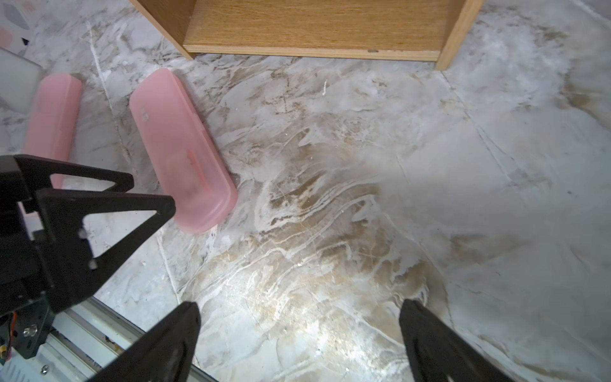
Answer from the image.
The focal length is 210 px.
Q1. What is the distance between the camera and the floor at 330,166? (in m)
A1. Close to 0.222m.

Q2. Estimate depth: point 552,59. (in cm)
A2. The camera is 18.6cm from point 552,59.

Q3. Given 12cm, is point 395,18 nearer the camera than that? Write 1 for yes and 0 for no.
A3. 0

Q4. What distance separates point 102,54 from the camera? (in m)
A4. 0.357m from the camera.

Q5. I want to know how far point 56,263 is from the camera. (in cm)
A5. I'd say 12.5cm.

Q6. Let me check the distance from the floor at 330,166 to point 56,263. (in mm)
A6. Roughly 209mm.

